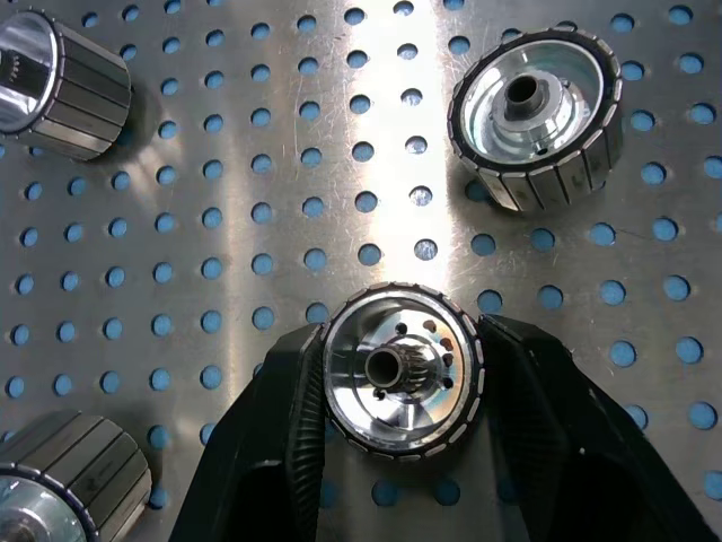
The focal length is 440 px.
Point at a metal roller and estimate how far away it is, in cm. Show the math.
Pixel: (63, 87)
Endpoints: (65, 26), (65, 154)
Size in pixels = 154 - 26 = 128 px
Actual size ≈ 3.8 cm
Depth = focal length · actual size / size in pixels = 440 · 3.8 / 128 = 13.1 cm
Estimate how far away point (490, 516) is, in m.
0.10
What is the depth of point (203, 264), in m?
0.13
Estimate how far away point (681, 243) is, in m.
0.11
